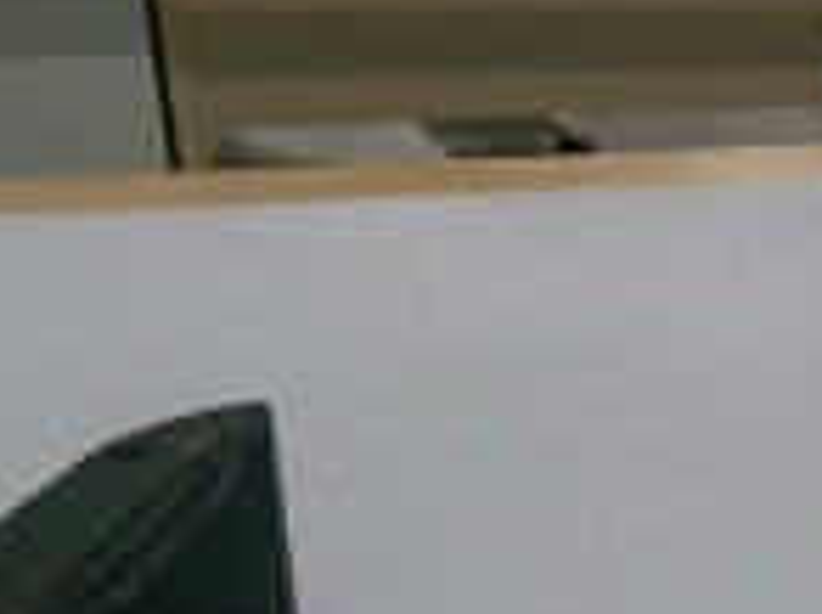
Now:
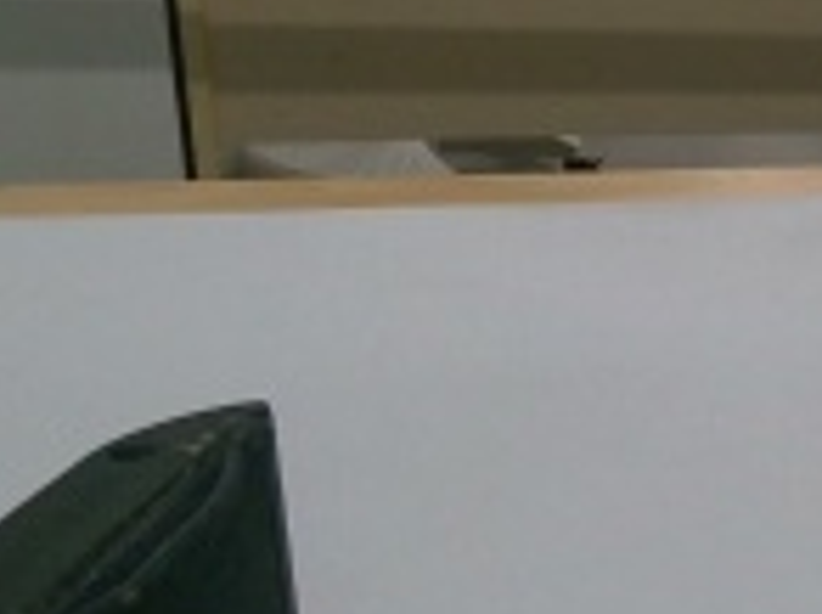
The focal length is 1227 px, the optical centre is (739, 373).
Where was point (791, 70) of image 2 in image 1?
[782, 44]
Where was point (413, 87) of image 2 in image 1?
[398, 68]
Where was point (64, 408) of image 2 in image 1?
out of view
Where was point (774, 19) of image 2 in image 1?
out of view
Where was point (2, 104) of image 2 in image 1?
out of view
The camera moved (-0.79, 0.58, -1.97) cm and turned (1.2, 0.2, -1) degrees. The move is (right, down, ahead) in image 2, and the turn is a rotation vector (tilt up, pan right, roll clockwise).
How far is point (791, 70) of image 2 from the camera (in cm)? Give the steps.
In image 1: (782, 44)
Lens distortion: small
Without the rotation = (782, 44) rotated by (-1.2, -0.2, 1) degrees = (783, 72)
Shift in x = 783 − 791 = -8 px, too small to triangulate
Estimated depth ≈ 158.2 cm
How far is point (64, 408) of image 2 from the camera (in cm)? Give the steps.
In image 1: out of view, so can't triangulate
Estimated depth ≈ 28.6 cm
